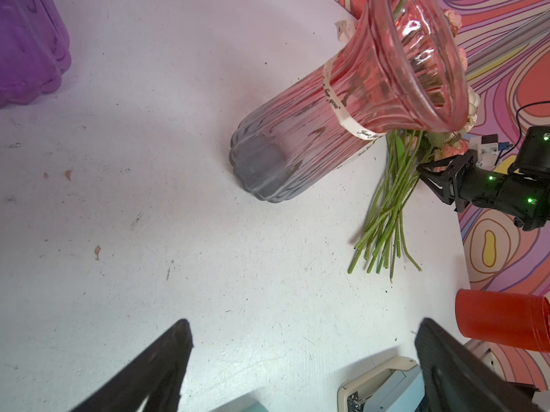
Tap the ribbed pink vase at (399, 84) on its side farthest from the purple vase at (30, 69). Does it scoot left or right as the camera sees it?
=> left
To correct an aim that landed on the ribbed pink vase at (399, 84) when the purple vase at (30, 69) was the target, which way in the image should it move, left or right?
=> left
